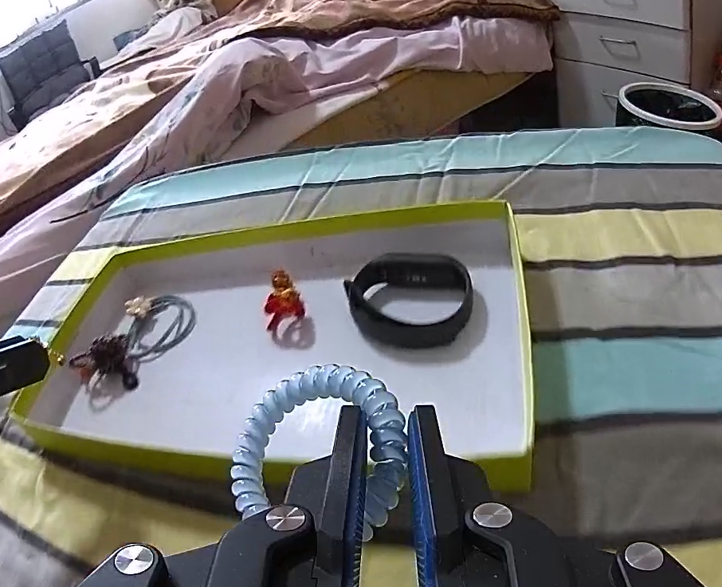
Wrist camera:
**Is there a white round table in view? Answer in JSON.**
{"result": false}

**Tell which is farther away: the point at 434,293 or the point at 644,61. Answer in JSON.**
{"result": "point at 644,61"}

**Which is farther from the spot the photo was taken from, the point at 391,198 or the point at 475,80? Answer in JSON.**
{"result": "point at 475,80"}

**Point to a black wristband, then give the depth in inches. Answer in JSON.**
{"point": [414, 302], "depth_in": 10.2}

